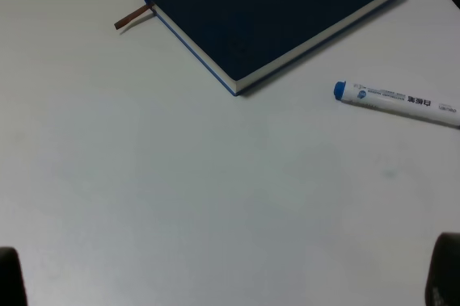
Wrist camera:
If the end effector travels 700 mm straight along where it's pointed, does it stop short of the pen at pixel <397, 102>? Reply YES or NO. NO
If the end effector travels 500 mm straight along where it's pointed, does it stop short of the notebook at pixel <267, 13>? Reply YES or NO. NO
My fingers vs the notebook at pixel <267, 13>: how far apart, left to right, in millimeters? Estimate: 58 mm to the right.
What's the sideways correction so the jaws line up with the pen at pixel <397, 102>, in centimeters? That's 16.1 cm to the right.
